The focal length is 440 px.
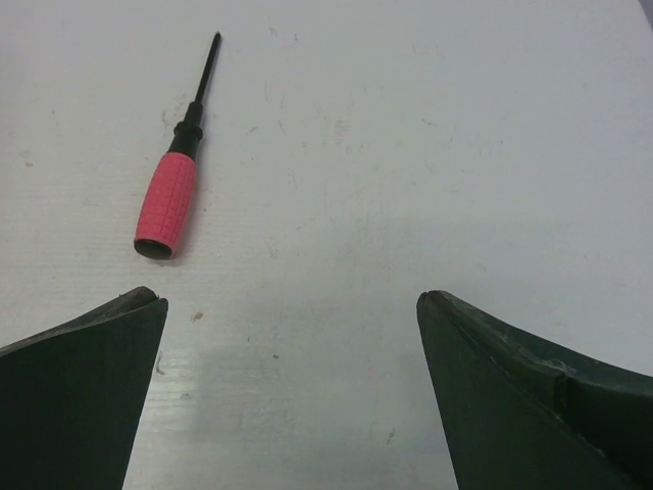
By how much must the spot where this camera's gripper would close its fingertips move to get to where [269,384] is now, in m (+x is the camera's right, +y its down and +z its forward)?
(-0.014, 0.046, 0.054)

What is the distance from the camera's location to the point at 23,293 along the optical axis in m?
0.206

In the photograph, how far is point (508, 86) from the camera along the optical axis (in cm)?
29.5

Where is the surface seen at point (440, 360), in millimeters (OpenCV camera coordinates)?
(34, 34, 133)

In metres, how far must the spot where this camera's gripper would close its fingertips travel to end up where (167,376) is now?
0.089

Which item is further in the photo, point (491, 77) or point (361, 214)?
point (491, 77)

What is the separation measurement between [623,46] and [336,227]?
25.7 cm

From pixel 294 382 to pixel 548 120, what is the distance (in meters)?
0.226

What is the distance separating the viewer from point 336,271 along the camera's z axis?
230mm

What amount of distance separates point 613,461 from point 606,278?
21.5cm

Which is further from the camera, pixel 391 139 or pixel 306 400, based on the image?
pixel 391 139

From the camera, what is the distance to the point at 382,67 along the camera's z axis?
289 mm

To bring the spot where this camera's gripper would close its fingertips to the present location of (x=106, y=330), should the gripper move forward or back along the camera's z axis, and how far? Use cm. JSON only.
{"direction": "back", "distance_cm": 4.5}

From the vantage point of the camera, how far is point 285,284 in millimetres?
223

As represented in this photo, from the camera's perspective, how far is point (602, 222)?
261mm

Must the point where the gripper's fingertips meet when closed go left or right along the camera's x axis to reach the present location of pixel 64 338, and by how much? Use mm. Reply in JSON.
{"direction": "left", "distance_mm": 44}

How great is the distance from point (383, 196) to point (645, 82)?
21.1 cm

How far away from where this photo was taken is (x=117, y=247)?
0.221 m

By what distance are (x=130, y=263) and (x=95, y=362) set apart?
0.129m

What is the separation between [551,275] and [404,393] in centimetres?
10.5

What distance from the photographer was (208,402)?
19.7 centimetres

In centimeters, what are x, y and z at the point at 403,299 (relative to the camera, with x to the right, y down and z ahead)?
(3.9, 2.8, 22.7)

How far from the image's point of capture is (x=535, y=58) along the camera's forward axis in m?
0.308

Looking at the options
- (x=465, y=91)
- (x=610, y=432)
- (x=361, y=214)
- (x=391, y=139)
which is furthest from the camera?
(x=465, y=91)

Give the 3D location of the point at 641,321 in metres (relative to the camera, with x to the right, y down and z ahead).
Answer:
(0.163, 0.040, 0.239)

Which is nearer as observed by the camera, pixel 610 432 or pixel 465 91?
pixel 610 432

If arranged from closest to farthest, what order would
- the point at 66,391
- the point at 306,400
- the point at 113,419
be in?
the point at 66,391 < the point at 113,419 < the point at 306,400
